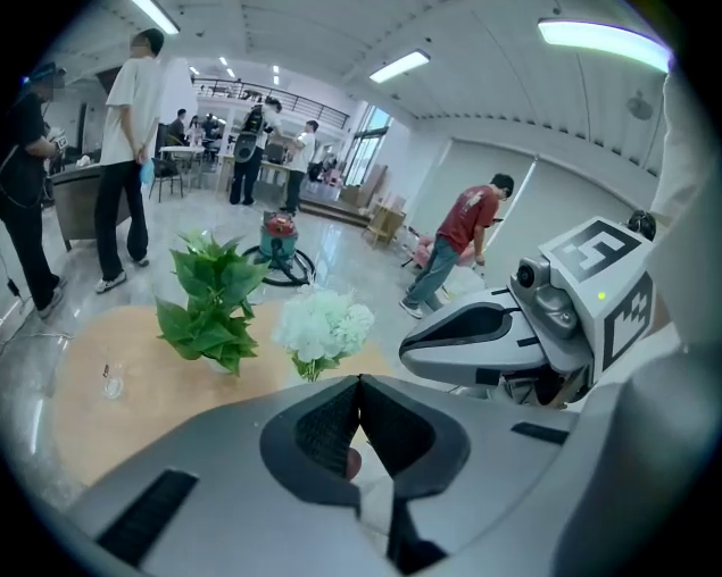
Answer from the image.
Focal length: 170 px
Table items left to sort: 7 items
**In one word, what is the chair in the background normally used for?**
Sitting

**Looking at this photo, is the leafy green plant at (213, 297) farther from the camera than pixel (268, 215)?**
No.

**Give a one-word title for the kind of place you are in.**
Workspace

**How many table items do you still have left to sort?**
I have 7 items left to sort.

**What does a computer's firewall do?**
Filters network traffic

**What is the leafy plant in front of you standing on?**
A wooden table

